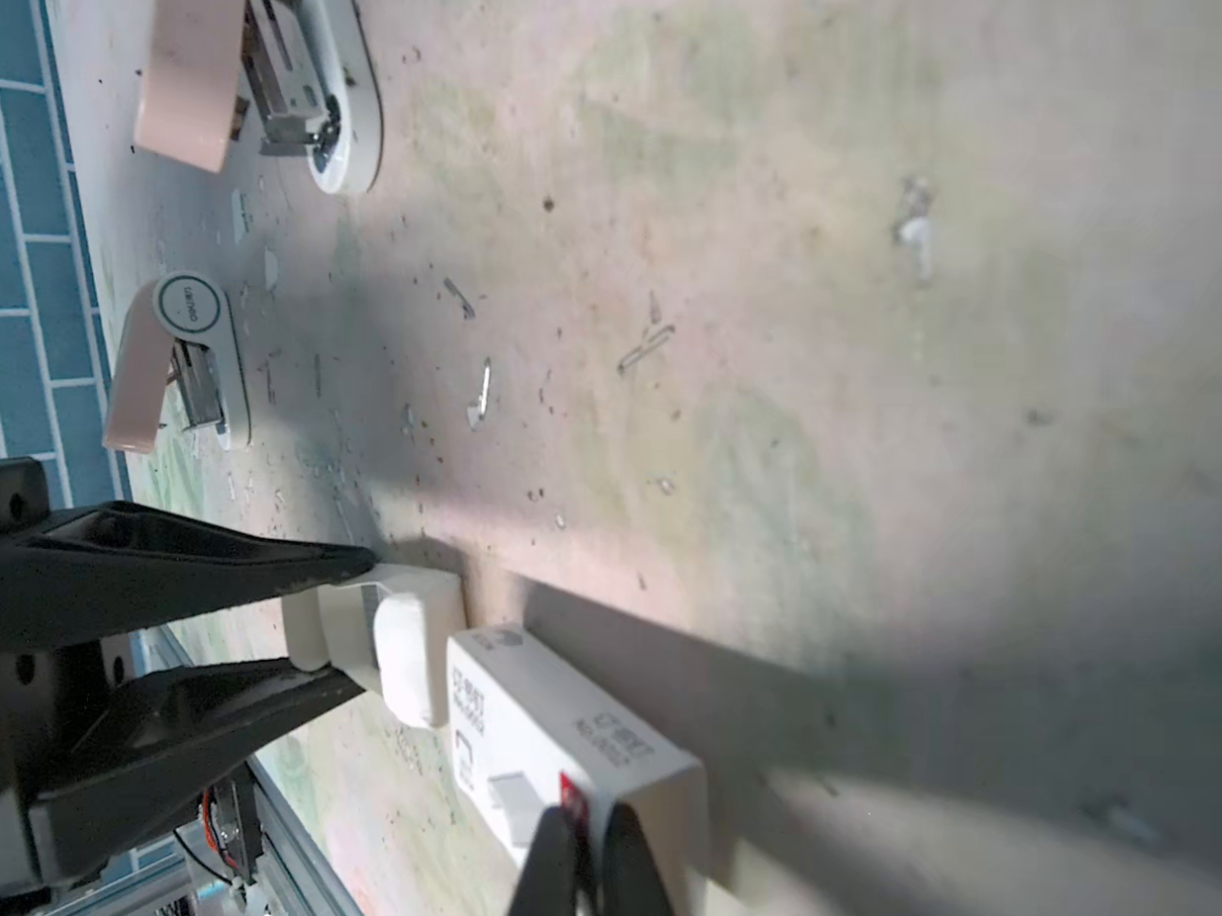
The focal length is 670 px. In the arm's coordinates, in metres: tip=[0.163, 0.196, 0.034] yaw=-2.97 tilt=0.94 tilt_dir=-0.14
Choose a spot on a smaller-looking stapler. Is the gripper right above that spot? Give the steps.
Smaller-looking stapler: at (176, 337)
Spot straight below the gripper: (570, 840)
Error right in the picture ≈ -0.241 m
Error up in the picture ≈ 0.056 m
Picture right, in the arm's axes = (cos(yaw), sin(yaw)) = (cos(-2.97), sin(-2.97)) = (-0.985, -0.171)
Picture up, in the arm's axes = (-sin(yaw), cos(yaw)) = (0.171, -0.985)
Move = error right × picture right + error up × picture up = -0.241 × (-0.985, -0.171) + 0.056 × (0.171, -0.985) = (0.247, -0.014) m
Goal = tip + move = (0.163, 0.196) + (0.247, -0.014) = (0.410, 0.182) m
Length of the move = √(0.247² + (-0.014)²) = 0.247 m
Lined up (within 0.02 m)? 0.247 ≥ 0.02, so no
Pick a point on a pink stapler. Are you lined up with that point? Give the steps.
Pink stapler: at (255, 16)
Spot straight below the gripper: (570, 840)
Error right in the picture ≈ -0.105 m
Error up in the picture ≈ 0.126 m
Picture right, in the arm's axes = (cos(yaw), sin(yaw)) = (cos(-2.97), sin(-2.97)) = (-0.985, -0.171)
Picture up, in the arm's axes = (-sin(yaw), cos(yaw)) = (0.171, -0.985)
Move = error right × picture right + error up × picture up = -0.105 × (-0.985, -0.171) + 0.126 × (0.171, -0.985) = (0.125, -0.106) m
Goal = tip + move = (0.163, 0.196) + (0.125, -0.106) = (0.288, 0.090) m
Length of the move = √(0.125² + (-0.106)²) = 0.164 m
Lined up (within 0.02 m)? 0.164 ≥ 0.02, so no
